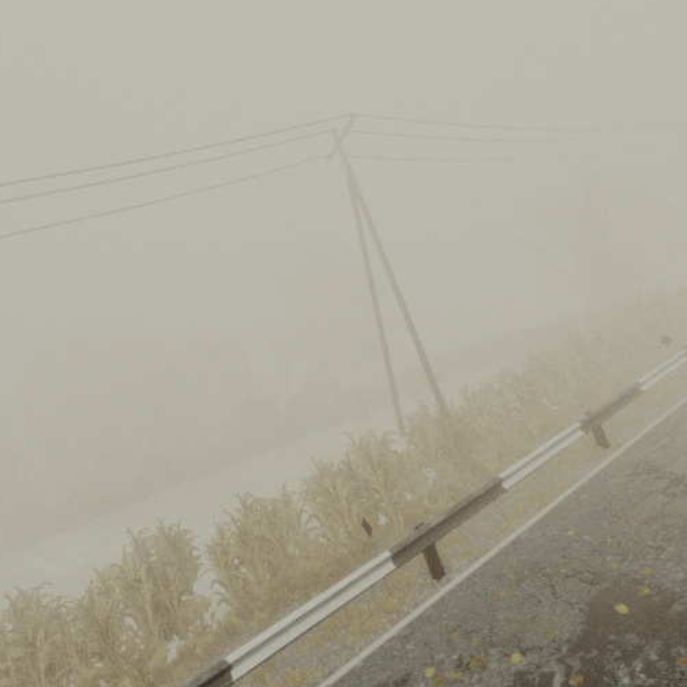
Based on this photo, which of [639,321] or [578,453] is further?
[639,321]

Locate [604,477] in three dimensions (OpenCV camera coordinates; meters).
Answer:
(4.74, 2.42, 7.99)

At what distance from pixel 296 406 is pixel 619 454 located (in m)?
30.7

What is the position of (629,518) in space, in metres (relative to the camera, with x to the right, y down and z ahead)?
(4.12, 2.51, 6.38)

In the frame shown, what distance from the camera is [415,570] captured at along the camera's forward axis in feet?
25.5

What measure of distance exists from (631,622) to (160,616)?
8.40 meters

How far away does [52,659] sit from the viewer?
7739 millimetres

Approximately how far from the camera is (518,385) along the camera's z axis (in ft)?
46.8

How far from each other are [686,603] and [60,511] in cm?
3262

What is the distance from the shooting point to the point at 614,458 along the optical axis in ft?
28.3

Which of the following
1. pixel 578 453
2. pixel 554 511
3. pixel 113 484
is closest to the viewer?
pixel 554 511

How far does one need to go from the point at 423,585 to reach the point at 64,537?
90.1 ft

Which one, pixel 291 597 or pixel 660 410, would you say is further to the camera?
pixel 660 410

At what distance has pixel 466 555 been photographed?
754cm

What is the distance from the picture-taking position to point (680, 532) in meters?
5.65

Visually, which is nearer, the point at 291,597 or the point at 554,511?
the point at 554,511

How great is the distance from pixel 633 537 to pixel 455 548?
2938 millimetres

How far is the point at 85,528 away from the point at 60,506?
221cm

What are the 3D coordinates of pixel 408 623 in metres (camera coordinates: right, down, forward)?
(0.89, 3.80, 6.17)

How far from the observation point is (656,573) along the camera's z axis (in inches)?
202

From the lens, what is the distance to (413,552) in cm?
682

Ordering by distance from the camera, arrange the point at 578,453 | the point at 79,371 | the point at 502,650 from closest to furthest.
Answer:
1. the point at 502,650
2. the point at 578,453
3. the point at 79,371

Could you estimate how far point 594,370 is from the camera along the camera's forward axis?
15.5m
